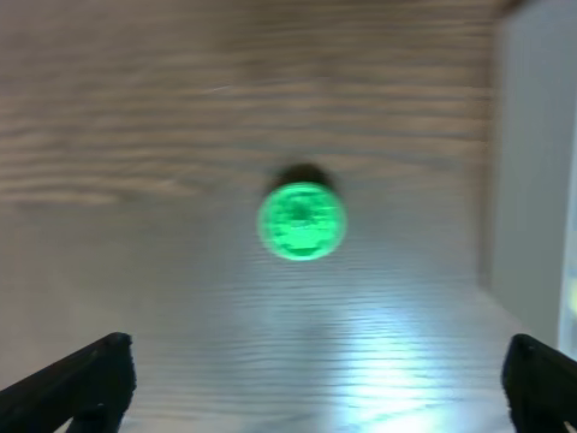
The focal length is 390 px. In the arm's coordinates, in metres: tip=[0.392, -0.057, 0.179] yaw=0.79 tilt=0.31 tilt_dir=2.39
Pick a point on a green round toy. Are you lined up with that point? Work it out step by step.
Green round toy: at (303, 221)
Going straight down, the gripper lands at: (314, 233)
Error right in the picture ≈ -0.007 m
Error up in the picture ≈ 0.007 m
Picture right, in the arm's axes = (cos(yaw), sin(yaw)) = (cos(0.79), sin(0.79)) = (0.704, 0.710)
Picture up, in the arm's axes = (-sin(yaw), cos(yaw)) = (-0.710, 0.704)
Move = error right · picture right + error up · picture up = -0.007 · (0.704, 0.710) + 0.007 · (-0.710, 0.704) = (-0.010, 0.000) m
New position = tip + move = (0.392, -0.057) + (-0.010, 0.000) = (0.382, -0.057) m
Length of the move = √((-0.010)² + 0.000²) = 0.010 m
Lined up (within 0.02 m)? 0.010 < 0.02, so yes
